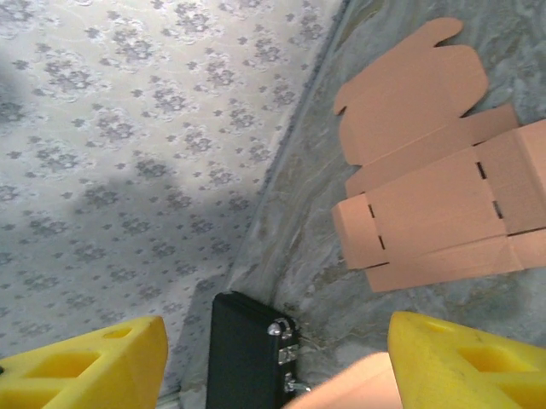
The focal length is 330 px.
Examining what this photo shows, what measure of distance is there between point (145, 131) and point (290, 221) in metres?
0.289

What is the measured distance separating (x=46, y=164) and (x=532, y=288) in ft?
1.983

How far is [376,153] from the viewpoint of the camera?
46.5 cm

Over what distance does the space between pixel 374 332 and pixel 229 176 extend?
364 mm

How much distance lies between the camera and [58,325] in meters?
0.621

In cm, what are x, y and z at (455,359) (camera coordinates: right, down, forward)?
(3.7, 3.1, 6.7)

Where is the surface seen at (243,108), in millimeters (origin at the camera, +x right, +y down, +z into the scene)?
(-52, -163, 564)

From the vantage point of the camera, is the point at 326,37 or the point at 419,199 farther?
the point at 326,37

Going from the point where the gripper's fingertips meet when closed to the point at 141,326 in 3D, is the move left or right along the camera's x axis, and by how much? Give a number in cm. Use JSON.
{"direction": "left", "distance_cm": 3.4}

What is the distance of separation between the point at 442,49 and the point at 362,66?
12.5 centimetres

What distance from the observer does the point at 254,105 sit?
0.570 m

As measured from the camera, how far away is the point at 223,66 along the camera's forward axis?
50.3 cm

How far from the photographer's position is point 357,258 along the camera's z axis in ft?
1.550

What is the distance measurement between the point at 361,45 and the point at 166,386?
985mm

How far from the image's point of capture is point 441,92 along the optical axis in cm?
40.2

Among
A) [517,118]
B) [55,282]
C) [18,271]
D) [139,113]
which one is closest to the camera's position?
[517,118]

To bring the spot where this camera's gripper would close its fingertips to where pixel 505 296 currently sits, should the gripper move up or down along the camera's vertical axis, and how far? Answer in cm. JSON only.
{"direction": "down", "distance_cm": 6.3}

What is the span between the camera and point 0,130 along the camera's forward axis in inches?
15.95

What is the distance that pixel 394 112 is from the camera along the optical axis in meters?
0.448

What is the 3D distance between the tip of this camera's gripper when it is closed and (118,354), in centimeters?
4.2

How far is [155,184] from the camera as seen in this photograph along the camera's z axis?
0.559m

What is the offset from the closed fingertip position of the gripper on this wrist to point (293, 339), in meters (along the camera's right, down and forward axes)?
(0.031, 0.194, 0.472)

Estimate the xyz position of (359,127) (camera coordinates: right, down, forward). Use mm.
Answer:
(126, -115, 491)

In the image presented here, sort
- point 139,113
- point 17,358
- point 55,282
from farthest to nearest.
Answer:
point 55,282, point 139,113, point 17,358

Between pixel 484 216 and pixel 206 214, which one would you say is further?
pixel 206 214

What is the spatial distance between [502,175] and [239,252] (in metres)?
0.524

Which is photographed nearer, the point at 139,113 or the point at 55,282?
the point at 139,113
